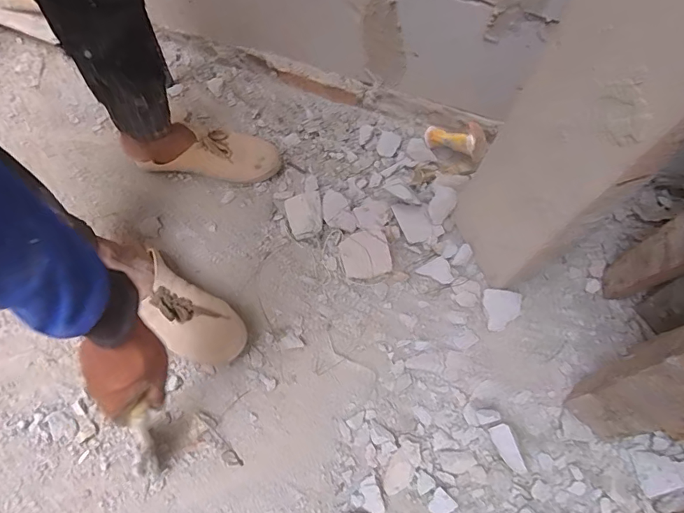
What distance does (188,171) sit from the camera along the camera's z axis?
82.3 centimetres

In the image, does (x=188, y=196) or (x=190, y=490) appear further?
(x=188, y=196)

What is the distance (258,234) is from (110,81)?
0.31 metres

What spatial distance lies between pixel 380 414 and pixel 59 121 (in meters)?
0.83

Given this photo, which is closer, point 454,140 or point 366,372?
point 366,372

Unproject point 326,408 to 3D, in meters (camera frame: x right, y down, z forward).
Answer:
(-0.021, 0.217, 0.653)

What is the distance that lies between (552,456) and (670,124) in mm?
451

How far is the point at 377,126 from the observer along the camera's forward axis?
0.87 meters

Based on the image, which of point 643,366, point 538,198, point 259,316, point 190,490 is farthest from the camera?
point 259,316

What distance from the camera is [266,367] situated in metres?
0.68

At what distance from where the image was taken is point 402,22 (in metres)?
0.72

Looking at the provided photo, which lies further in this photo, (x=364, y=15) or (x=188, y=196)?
(x=188, y=196)

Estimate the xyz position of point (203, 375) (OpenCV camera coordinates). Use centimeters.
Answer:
(-20.4, 17.6, 67.7)

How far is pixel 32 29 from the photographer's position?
1001mm

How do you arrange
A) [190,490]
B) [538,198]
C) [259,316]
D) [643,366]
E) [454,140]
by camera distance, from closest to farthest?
[643,366] → [538,198] → [190,490] → [259,316] → [454,140]

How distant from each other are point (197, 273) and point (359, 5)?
50.1cm

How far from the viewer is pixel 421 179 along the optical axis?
30.66 inches

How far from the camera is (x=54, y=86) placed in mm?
954

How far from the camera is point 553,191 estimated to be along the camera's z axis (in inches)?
20.54

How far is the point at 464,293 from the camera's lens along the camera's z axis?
71.6 cm

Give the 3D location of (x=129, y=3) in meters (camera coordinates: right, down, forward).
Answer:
(-0.264, -0.315, 0.569)

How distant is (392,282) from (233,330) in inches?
10.23

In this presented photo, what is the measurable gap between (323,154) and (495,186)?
0.34m
